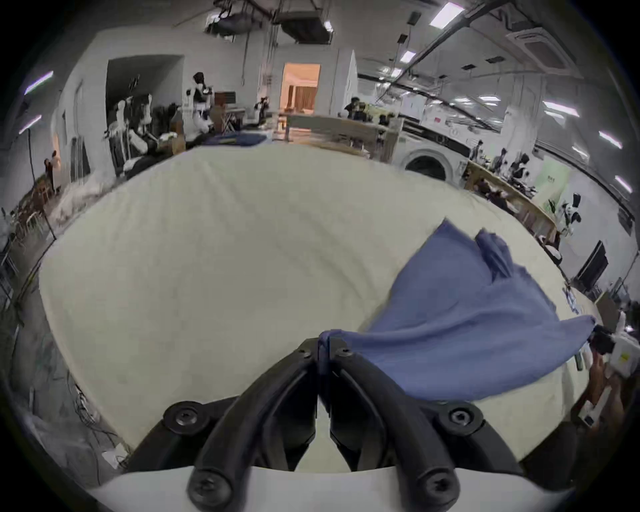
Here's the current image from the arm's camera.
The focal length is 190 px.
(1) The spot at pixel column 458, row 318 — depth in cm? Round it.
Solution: ~18 cm
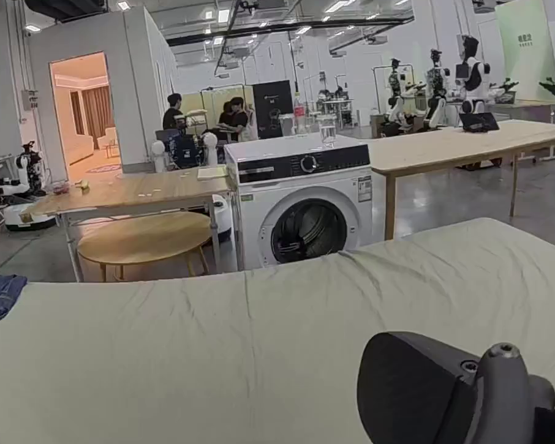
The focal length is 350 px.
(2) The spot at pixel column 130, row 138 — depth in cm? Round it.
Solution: ~571 cm
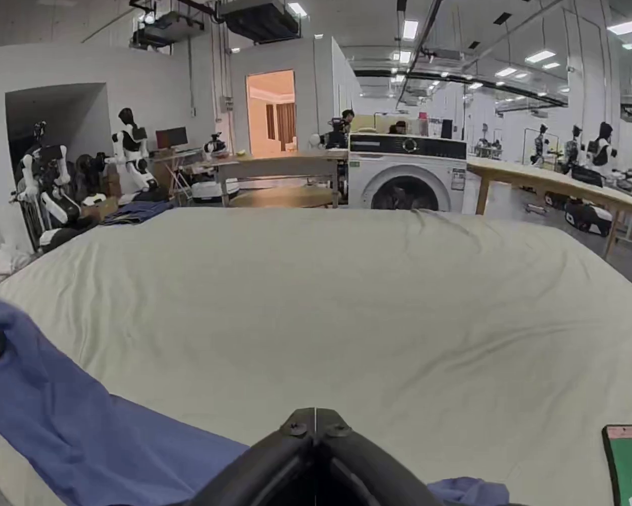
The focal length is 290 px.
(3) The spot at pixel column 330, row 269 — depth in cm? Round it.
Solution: ~58 cm
